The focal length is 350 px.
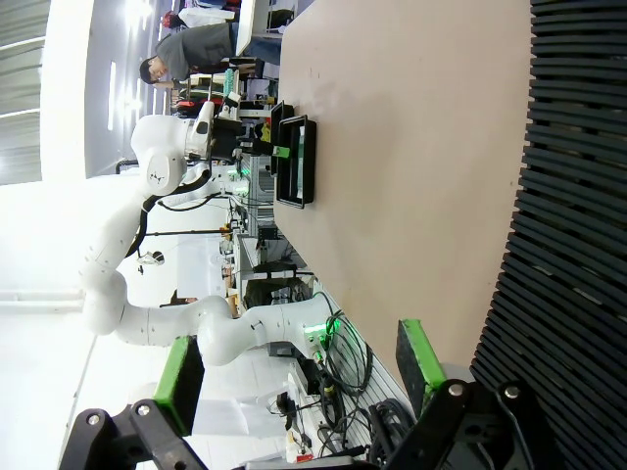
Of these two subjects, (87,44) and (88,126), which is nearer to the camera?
(87,44)

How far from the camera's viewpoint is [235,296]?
8.834 ft

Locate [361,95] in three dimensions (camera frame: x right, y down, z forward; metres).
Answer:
(0.067, -0.218, 0.494)

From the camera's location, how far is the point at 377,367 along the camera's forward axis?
79.3 cm

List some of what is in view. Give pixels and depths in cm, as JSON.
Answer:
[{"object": "rack", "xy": [568, 196], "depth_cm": 18.0}]

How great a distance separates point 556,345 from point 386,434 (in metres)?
0.587

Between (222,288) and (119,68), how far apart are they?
419.6cm

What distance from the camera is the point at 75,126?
328.2cm

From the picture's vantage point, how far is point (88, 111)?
135.47 inches

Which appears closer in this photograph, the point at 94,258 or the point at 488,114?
the point at 488,114

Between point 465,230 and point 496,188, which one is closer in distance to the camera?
point 496,188

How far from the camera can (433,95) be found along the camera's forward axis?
13.13 inches

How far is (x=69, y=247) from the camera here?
3728 mm

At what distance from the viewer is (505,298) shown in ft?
0.785

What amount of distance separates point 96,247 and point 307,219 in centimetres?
52.0

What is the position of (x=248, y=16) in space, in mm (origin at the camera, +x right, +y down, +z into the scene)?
(-374, -1257, 1674)

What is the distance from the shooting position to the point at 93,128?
145.37 inches

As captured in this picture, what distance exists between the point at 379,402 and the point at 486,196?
606 millimetres
